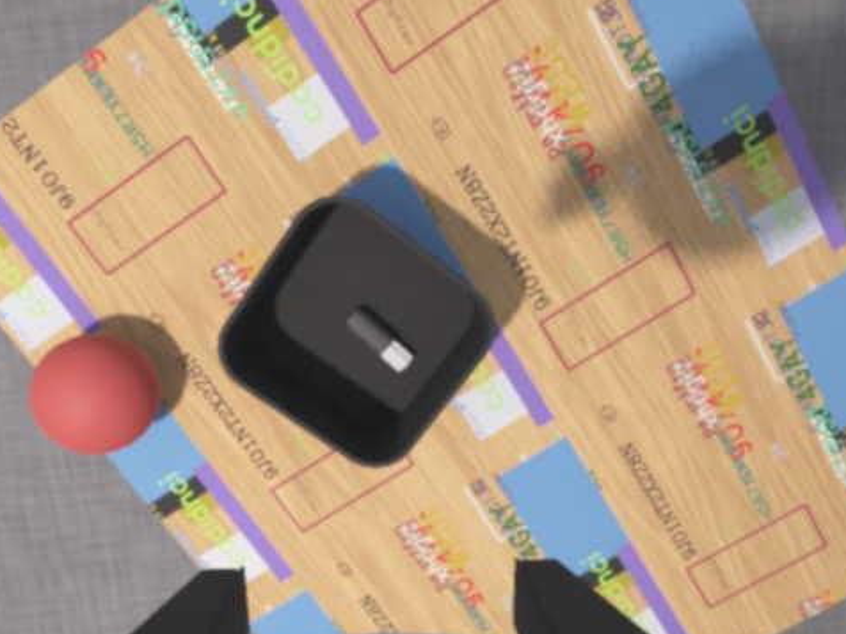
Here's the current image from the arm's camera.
Operator: Are the gripper fingertips closer than 100 mm to the plug?
Robot: Nope.
Operator: So if I just push forward from here, do I pass within 10 mm of the bin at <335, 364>?
Robot: Nope.
Operator: how far is the point at <162, 110> off the gripper line vertically in the hand cam
I need it in millimeters. A rough figure will do. Reply in plain English.
Robot: Around 119 mm up, I think.
Operator: Fingertips: closer than 100 mm to the ball?
Robot: Nope.
Operator: Is the point at <162, 110> to the gripper's left or to its right? Reply in plain English.
Robot: I'd say left.
Operator: What is the separation between the fingertips and the point at <274, 194>? I need it in millimeters. A rough figure will do. Reply in plain English.
Robot: It's 302 mm.
